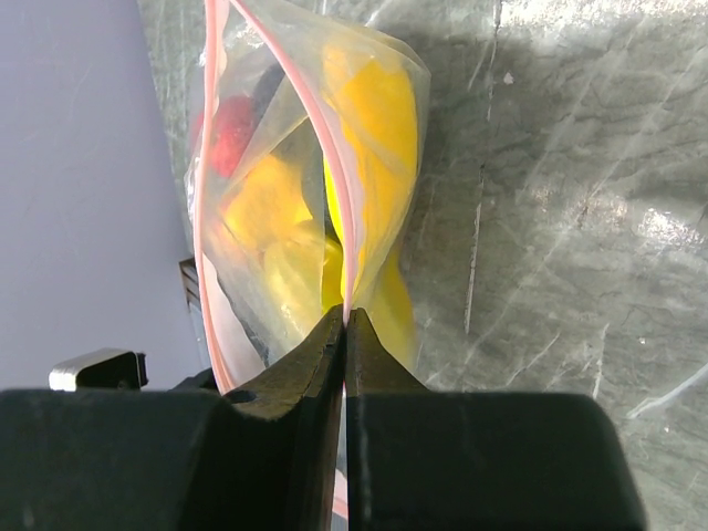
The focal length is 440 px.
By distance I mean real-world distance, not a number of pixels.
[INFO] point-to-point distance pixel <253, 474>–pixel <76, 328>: 70.9 centimeters
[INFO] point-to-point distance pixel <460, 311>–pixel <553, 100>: 13.4 centimeters
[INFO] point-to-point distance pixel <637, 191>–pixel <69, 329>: 70.1 centimeters
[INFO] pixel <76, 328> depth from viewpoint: 62.2 centimeters
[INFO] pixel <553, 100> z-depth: 19.4 centimeters
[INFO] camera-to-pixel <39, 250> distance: 56.2 centimeters
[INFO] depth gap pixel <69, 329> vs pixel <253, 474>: 57.3 centimeters
